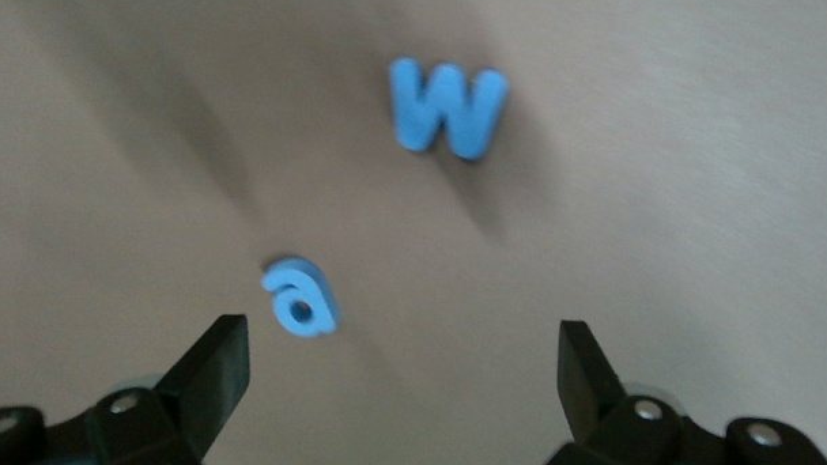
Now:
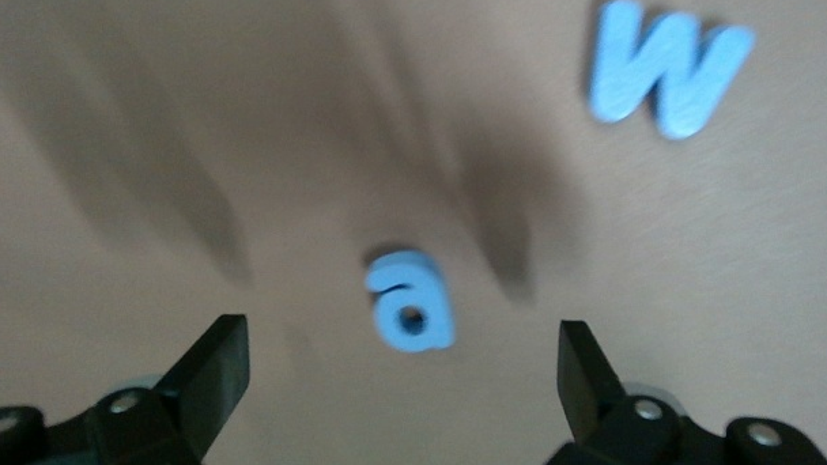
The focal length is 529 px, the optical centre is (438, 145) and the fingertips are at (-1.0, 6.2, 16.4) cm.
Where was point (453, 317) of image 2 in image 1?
[334, 310]
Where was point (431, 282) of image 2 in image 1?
[310, 281]
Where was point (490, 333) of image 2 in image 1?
[366, 320]
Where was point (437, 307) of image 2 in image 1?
[320, 303]
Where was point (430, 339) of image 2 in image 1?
[316, 326]
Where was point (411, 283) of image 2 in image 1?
[298, 284]
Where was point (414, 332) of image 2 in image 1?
[304, 321]
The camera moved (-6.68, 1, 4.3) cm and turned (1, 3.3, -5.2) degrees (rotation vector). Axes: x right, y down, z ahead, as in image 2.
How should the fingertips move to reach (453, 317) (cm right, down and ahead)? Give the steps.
In image 1: (334, 310)
Lens distortion: small
Corrected for the turn = (334, 310) rotated by (-1, -3.3, 5.2) degrees = (286, 311)
Shift in x = 286 - 453 = -167 px
Pixels from centre = 286 - 438 = -152 px
Depth = (focal length · move right - pixels from centre · move ahead) / shift = (529 · (-6.68) - (-152) · 4.3) / (-167) = (-3533.72 - (-653.6)) / (-167) = -2880.12 / (-167) = 17.2 cm
Right of the camera = (x - centre x) · depth / focal length = (453 - 438) · 17.2 / 529 = 0.5 cm
Down from the camera = (y - centre y) · depth / focal length = (317 - 145) · 17.2 / 529 = 5.6 cm
Offset = (right, down, depth) - fingertips = (0.5, 5.6, 17.2) - (-1.0, 6.2, 16.4) = (1.5, -0.6, 0.8) cm
Would closing now pinch that exact spot? maybe
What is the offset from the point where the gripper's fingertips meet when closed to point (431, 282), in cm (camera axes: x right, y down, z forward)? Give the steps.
In image 1: (310, 281)
Lens distortion: small
Corrected for the turn = (310, 281) rotated by (-1, -3.3, 5.2) degrees = (264, 279)
Shift in x = 264 - 431 = -167 px
Pixels from centre = 264 - 438 = -174 px
Depth = (focal length · move right - pixels from centre · move ahead) / shift = (529 · (-6.68) - (-174) · 4.3) / (-167) = (-3533.72 - (-748.2)) / (-167) = -2785.52 / (-167) = 16.7 cm
Right of the camera = (x - centre x) · depth / focal length = (431 - 438) · 16.7 / 529 = -0.2 cm
Down from the camera = (y - centre y) · depth / focal length = (282 - 145) · 16.7 / 529 = 4.3 cm
Offset = (right, down, depth) - fingertips = (-0.2, 4.3, 16.7) - (-1.0, 6.2, 16.4) = (0.8, -1.9, 0.3) cm
Would closing now pinch that exact spot? no
